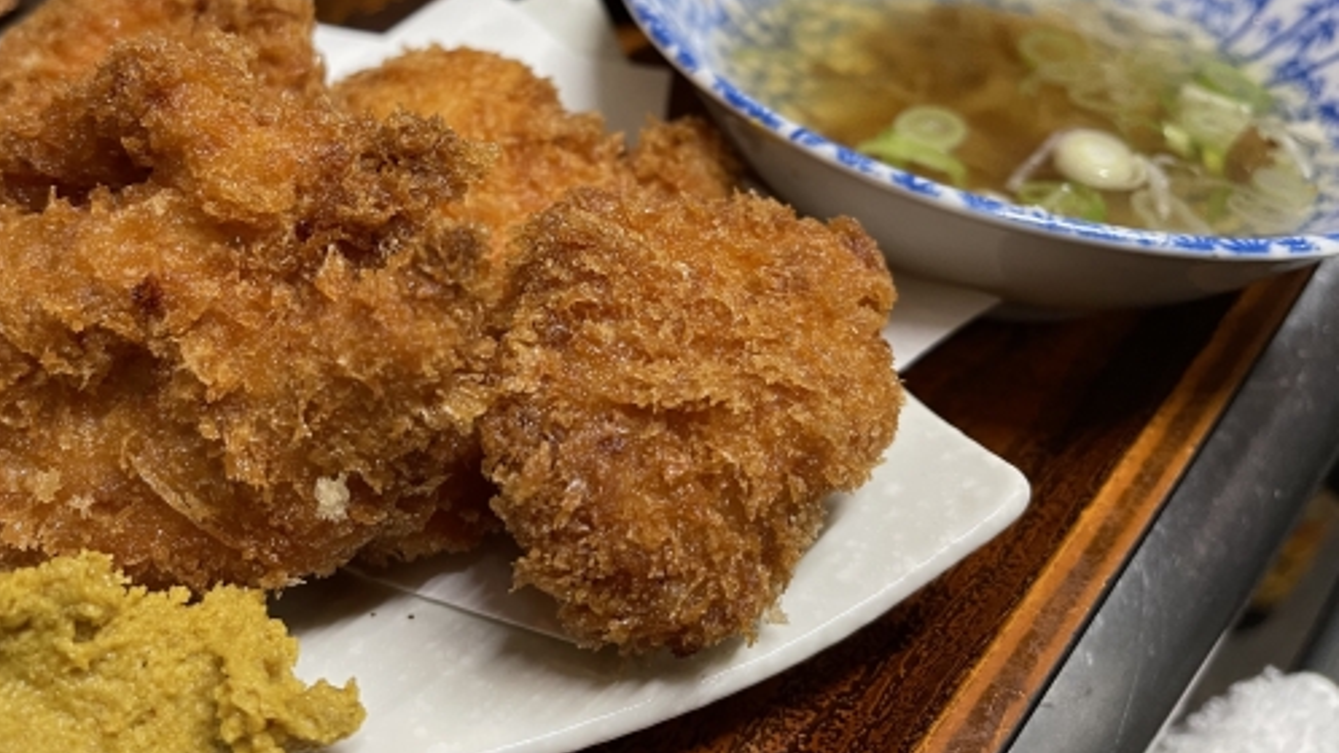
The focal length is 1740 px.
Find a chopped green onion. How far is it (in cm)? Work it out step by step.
Pixel: (915, 157)
Edge pixels: (867, 141), (966, 173)
Span in the image = √((966 - 867)² + (173 - 141)²) = 104 px
True span ≈ 1.9 cm
Distance = focal length × true span / span in the image = 1740 × 1.9 / 104 = 31.8 cm
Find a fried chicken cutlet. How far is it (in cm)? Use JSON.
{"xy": [168, 340], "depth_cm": 23.4}
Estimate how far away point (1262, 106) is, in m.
0.334
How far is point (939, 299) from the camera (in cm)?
28.6
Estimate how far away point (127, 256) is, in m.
0.238
